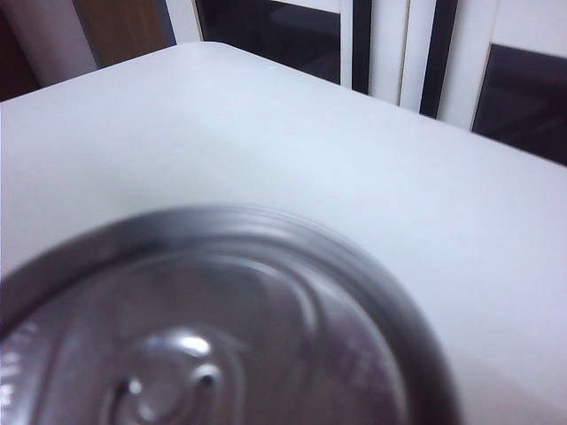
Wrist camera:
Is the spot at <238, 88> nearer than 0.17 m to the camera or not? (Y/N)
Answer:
N
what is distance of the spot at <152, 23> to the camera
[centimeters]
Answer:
187.9 cm
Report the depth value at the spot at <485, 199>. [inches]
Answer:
9.2 in
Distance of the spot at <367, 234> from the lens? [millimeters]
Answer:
219 mm
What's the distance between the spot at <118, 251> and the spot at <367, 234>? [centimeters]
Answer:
13.7 cm
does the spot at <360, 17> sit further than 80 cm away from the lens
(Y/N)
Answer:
N
